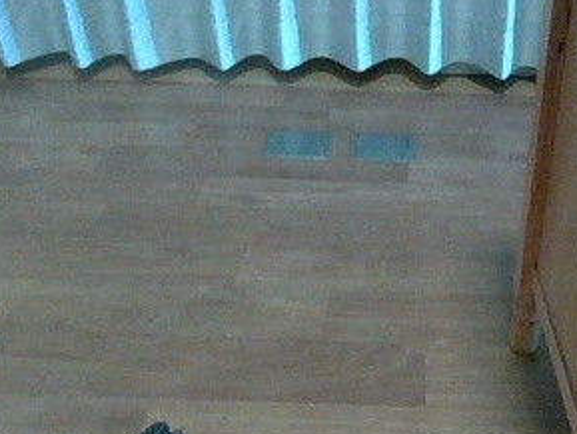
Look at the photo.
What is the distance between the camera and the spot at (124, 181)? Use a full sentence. The spot at (124, 181) lies at roughly 1.47 m from the camera.
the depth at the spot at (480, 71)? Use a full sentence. The range from the camera to the spot at (480, 71) is 1.88 m.
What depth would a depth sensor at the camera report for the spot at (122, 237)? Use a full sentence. The z-distance from the camera to the spot at (122, 237) is 1.28 m.
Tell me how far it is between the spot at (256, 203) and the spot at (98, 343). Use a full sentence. The vector from the spot at (256, 203) to the spot at (98, 343) has a length of 0.42 m.
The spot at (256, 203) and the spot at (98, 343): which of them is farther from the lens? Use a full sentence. Between the spot at (98, 343) and the spot at (256, 203), the one that lies farther from the camera is the spot at (256, 203).
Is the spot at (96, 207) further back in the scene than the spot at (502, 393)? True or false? True.
